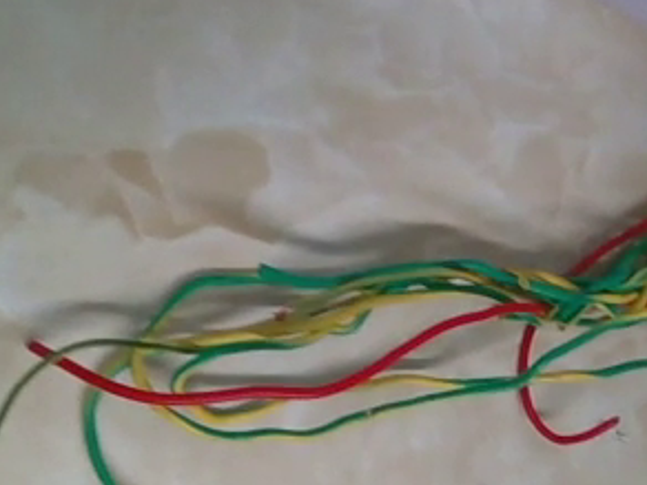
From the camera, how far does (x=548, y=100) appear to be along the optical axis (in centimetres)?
26.1

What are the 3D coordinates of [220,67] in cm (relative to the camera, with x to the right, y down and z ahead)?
(-2.5, -4.2, 21.5)

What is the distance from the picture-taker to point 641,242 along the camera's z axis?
279 millimetres

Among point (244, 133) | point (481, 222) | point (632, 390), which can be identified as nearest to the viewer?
point (244, 133)

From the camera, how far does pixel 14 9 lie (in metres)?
0.193

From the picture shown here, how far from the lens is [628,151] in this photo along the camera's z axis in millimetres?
277

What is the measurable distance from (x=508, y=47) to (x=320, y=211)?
0.251ft

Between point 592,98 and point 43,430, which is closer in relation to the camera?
point 43,430

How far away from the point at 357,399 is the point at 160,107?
9.3cm

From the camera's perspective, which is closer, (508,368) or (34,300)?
(34,300)

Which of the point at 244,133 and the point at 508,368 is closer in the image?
the point at 244,133

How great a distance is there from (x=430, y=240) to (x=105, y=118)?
9.4 centimetres

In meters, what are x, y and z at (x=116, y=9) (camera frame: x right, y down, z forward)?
(-0.047, -0.053, 0.203)

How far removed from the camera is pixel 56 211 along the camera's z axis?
19.8 centimetres

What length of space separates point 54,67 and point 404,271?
103 millimetres

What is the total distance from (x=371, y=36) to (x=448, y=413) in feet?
0.353

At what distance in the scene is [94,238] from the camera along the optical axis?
0.203 meters

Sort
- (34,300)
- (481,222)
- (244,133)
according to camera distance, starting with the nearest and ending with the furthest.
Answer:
(34,300), (244,133), (481,222)

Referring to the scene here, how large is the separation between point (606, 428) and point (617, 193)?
0.250ft

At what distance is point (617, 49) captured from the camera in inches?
10.74

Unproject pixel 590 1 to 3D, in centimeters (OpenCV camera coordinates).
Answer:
(8.1, -7.3, 26.7)

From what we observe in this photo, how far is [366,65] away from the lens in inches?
9.16

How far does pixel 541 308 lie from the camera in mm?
256
